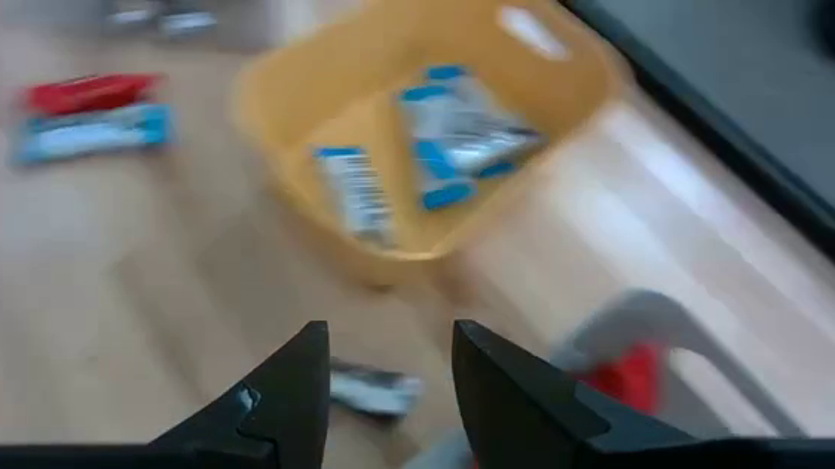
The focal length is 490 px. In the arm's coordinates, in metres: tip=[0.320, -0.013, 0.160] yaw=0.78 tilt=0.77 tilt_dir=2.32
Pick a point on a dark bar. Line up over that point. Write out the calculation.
Dark bar: pixel (367, 389)
Spot straight below the gripper: (365, 422)
Error right in the picture ≈ 0.001 m
Error up in the picture ≈ 0.016 m
Picture right, in the arm's axes = (cos(yaw), sin(yaw)) = (cos(0.78), sin(0.78)) = (0.711, 0.703)
Picture up, in the arm's axes = (-sin(yaw), cos(yaw)) = (-0.703, 0.711)
Move = error right · picture right + error up · picture up = 0.001 · (0.711, 0.703) + 0.016 · (-0.703, 0.711) = (-0.011, 0.012) m
Goal = tip + move = (0.320, -0.013) + (-0.011, 0.012) = (0.309, -0.001) m
Distance to move = √((-0.011)² + 0.012²) = 0.016 m
Lined up already (within 0.02 m)? 0.016 < 0.02, so yes
